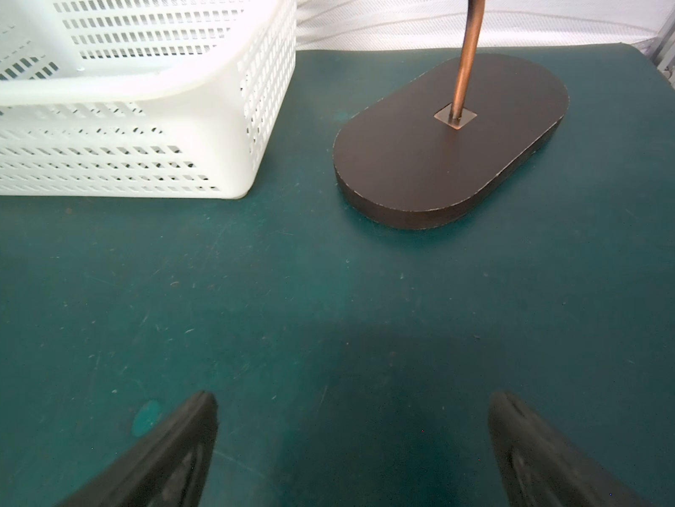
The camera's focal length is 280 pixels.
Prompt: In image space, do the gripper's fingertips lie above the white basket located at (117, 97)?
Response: No.

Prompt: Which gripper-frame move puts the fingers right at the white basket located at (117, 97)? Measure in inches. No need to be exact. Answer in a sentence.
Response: Travel 5 inches to the left, 3 inches up and 4 inches forward.

